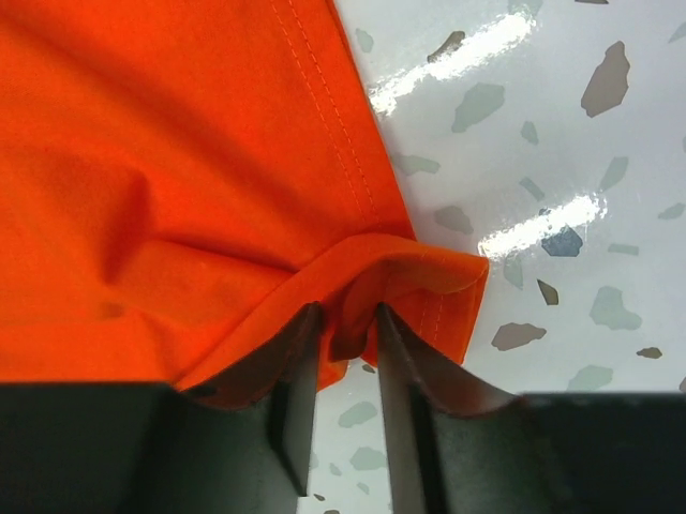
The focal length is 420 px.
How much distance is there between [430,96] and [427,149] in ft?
0.06

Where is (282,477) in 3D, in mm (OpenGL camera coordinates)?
(-12, -36, -70)

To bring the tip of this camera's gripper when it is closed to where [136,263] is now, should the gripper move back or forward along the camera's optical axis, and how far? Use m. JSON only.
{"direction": "forward", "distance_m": 0.020}

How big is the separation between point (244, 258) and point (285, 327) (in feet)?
0.20

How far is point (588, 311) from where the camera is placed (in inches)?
6.41

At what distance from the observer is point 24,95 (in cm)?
15.6

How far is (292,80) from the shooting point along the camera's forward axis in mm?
151

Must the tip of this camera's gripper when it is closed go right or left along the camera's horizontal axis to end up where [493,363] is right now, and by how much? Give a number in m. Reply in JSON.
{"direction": "right", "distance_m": 0.061}

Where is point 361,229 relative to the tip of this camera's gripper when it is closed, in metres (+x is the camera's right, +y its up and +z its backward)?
(0.005, 0.031, -0.012)

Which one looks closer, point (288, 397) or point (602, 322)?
point (288, 397)

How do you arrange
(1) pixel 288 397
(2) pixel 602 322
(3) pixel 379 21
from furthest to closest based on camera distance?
1. (2) pixel 602 322
2. (3) pixel 379 21
3. (1) pixel 288 397

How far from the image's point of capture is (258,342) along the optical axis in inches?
6.50

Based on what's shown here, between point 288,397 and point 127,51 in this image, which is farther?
point 127,51

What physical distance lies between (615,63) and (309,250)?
0.12m

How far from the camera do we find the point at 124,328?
191 mm

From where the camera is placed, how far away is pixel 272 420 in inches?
2.40

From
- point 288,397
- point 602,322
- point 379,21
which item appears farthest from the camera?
point 602,322

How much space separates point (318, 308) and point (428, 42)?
3.86 inches

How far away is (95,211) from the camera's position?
0.17m

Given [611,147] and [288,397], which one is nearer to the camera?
[288,397]

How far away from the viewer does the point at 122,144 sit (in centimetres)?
15.9

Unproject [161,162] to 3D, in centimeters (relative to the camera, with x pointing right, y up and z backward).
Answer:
(-7.3, 3.9, -16.0)

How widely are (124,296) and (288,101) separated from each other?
0.10 meters

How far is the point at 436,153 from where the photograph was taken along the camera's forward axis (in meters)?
0.15

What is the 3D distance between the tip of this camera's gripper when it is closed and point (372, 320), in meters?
0.02

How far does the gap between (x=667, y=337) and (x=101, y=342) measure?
24.2cm

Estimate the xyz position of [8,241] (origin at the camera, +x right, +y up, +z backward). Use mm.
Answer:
(-155, 10, -188)
